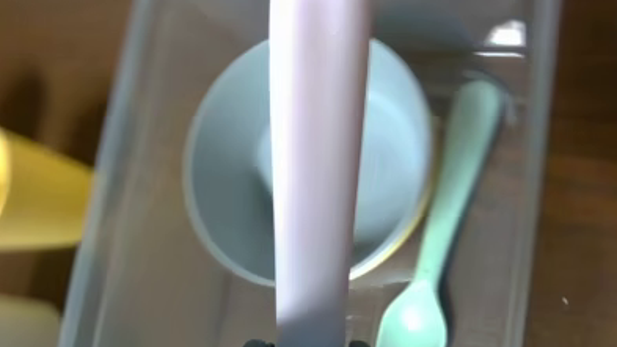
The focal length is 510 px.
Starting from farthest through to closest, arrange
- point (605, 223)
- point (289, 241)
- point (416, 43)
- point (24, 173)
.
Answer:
point (24, 173), point (416, 43), point (605, 223), point (289, 241)

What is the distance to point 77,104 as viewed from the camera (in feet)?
1.30

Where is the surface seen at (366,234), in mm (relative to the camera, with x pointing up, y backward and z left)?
(-30, -246, -28)

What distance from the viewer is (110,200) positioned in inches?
8.92

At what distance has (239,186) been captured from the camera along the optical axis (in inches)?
10.55

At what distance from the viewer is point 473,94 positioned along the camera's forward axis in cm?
25.9

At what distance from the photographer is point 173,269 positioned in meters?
0.32

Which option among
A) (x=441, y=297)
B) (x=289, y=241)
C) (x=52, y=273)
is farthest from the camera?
(x=52, y=273)

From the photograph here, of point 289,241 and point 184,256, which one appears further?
point 184,256

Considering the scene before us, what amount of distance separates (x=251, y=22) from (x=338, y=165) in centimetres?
20.2

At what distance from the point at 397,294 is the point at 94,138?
254 millimetres

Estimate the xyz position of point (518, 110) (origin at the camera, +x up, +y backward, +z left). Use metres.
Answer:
(0.031, -0.252, -0.103)

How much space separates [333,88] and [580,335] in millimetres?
206

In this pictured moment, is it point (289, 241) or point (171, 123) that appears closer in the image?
point (289, 241)

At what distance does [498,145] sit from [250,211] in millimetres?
129

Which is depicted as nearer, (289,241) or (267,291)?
(289,241)

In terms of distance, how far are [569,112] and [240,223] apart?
0.17 m

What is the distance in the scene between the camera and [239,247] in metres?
0.24

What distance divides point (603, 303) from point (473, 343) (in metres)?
0.06

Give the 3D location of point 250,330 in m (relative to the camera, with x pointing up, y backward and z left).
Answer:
(-0.091, -0.290, 0.034)

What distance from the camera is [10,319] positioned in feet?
1.03

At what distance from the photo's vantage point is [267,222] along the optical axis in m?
0.27

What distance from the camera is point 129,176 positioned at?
9.16 inches
